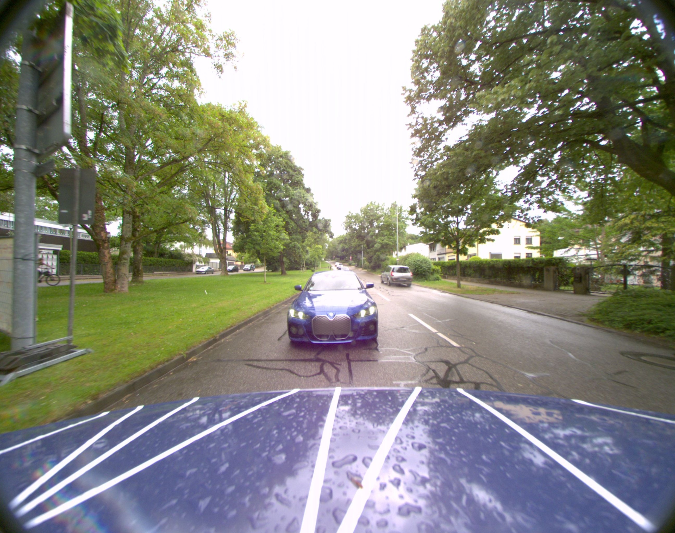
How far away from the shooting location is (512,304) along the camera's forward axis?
10391mm

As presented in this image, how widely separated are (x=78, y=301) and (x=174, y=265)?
121ft

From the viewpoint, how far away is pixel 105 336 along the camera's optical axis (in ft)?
16.6

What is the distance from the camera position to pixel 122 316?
6.56 m

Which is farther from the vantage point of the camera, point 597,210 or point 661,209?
point 597,210

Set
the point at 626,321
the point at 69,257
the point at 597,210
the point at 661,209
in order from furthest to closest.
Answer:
1. the point at 597,210
2. the point at 661,209
3. the point at 626,321
4. the point at 69,257

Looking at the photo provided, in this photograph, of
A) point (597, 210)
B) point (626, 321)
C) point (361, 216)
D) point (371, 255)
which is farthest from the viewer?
point (371, 255)

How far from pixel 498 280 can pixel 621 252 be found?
619cm

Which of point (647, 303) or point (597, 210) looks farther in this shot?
point (597, 210)

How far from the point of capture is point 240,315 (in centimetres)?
753

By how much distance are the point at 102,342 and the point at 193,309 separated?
314cm

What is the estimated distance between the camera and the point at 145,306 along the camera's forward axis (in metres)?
7.91

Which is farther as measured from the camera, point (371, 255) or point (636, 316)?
point (371, 255)

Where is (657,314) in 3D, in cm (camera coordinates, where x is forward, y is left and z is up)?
(554, -745, -105)

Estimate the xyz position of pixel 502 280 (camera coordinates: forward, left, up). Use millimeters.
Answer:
(16823, -11636, -785)

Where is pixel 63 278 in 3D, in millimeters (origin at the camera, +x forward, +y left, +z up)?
(3659, 4255, -137)

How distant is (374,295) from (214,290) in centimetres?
916

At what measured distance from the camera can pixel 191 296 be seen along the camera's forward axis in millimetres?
10965

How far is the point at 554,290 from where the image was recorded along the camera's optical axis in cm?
1273

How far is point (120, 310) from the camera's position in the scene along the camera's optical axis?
7.29 metres

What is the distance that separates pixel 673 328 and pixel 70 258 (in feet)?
37.7

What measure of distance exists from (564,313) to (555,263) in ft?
21.3

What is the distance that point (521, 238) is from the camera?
39650mm
